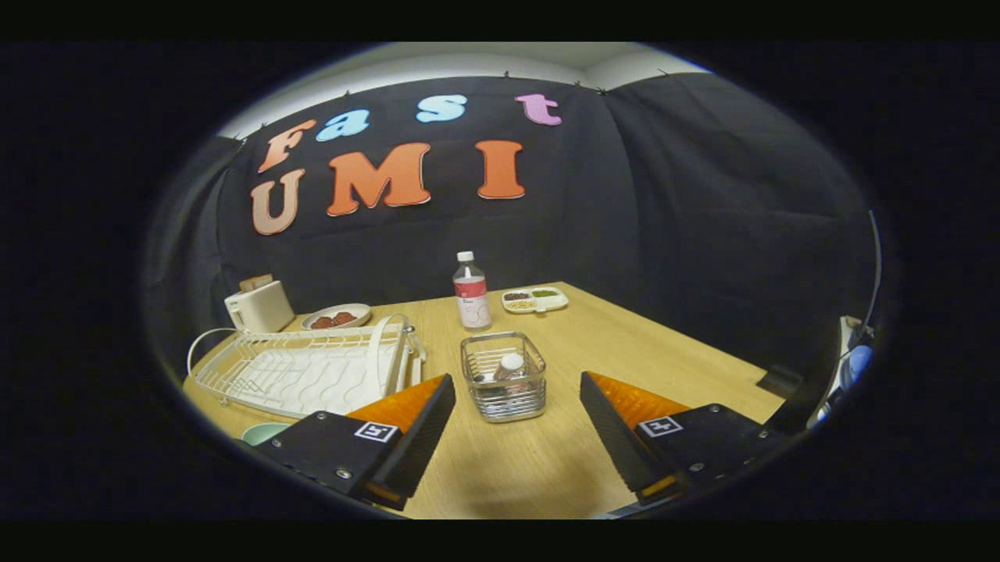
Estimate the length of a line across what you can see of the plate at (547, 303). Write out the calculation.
Physical size ~ 16.5 cm
Opposite edges: (502, 301), (567, 298)
Size in pixels = sqrt((567 - 502)**2 + (301 - 298)**2) = 65 px
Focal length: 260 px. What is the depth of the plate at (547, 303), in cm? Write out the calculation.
Distance from the camera = focal length * physical size / size in pixels = 260 * 16.5 / 65 = 66.0 cm
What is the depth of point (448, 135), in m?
0.66
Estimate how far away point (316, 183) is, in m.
0.59
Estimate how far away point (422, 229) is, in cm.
73.0
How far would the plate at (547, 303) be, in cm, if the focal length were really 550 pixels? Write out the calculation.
Distance from the camera = focal length * physical size / size in pixels = 550 * 16.5 / 65 = 139.6 cm
